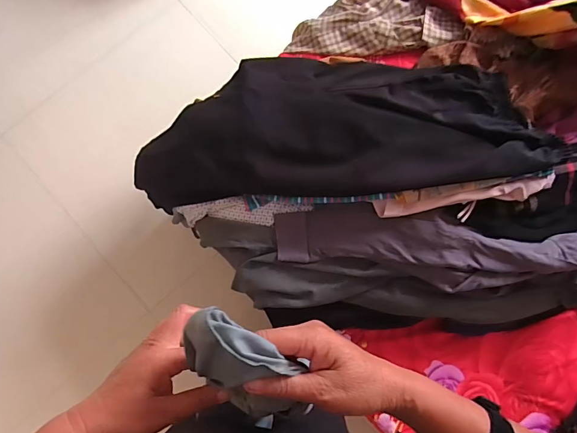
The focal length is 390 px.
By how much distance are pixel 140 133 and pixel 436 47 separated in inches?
38.41

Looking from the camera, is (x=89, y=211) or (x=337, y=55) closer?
(x=337, y=55)

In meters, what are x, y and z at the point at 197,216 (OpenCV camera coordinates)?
(-0.205, 0.002, 0.880)

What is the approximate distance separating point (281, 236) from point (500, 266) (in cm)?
41.7

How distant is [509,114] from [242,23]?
3.494 feet

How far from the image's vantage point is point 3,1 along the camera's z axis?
1.632m

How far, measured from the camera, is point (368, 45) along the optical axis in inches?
37.90

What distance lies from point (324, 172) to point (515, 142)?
1.127ft

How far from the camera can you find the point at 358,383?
0.916 ft

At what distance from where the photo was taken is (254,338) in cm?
27.1

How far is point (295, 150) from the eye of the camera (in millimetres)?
797

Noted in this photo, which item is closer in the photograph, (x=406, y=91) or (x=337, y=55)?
(x=406, y=91)

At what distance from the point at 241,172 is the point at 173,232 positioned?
23.14 inches

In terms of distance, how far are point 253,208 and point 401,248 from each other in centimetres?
30.9

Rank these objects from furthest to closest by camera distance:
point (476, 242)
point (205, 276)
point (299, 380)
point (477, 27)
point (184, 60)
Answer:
point (184, 60) > point (205, 276) > point (477, 27) > point (476, 242) > point (299, 380)

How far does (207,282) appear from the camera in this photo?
128.5 centimetres

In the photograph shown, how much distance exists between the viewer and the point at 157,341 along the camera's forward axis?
34.0 cm

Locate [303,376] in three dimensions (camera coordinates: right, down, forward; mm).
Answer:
(11, 119, 282)

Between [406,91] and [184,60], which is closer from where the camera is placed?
[406,91]

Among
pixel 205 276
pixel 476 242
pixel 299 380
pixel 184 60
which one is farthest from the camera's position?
pixel 184 60

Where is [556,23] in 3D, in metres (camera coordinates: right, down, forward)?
(0.542, -0.386, 0.853)

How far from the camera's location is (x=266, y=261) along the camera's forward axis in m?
0.808

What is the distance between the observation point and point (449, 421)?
0.926 feet
